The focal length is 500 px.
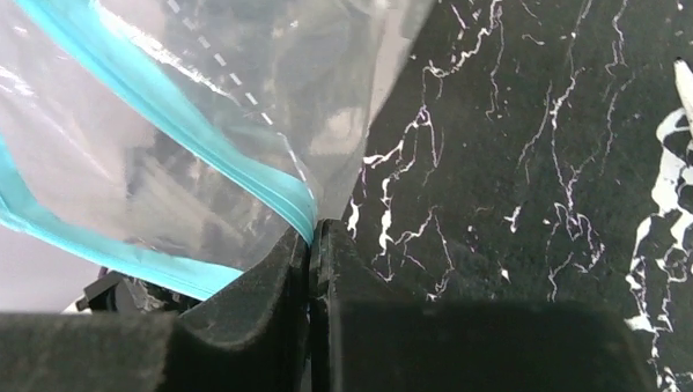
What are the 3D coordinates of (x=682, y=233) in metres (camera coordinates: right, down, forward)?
(0.155, 0.017, 0.233)

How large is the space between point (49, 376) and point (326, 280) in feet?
0.214

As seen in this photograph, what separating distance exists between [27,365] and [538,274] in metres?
0.288

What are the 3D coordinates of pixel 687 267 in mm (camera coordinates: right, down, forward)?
(158, 33, 233)

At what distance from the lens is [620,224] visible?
0.827ft

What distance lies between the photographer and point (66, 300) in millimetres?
716

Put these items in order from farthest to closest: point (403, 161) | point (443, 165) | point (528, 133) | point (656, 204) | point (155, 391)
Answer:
point (403, 161)
point (443, 165)
point (528, 133)
point (656, 204)
point (155, 391)

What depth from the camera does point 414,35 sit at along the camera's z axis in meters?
0.330

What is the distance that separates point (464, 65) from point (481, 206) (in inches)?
3.44

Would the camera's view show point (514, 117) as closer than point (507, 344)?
No

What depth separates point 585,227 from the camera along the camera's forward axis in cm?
26.5

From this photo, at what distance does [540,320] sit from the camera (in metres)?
0.035

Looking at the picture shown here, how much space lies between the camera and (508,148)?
0.957 ft

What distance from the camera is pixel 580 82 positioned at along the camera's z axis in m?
0.257

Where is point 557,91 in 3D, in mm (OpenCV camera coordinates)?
(113, -56, 267)

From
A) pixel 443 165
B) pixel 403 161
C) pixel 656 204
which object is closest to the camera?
pixel 656 204

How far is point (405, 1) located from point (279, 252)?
267 millimetres

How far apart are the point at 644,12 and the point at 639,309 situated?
144 mm

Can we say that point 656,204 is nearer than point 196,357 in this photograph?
No

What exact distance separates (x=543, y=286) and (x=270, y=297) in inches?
9.42

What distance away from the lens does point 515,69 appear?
28.2cm

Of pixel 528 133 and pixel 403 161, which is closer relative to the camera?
pixel 528 133

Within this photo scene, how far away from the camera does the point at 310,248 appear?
11.6 cm
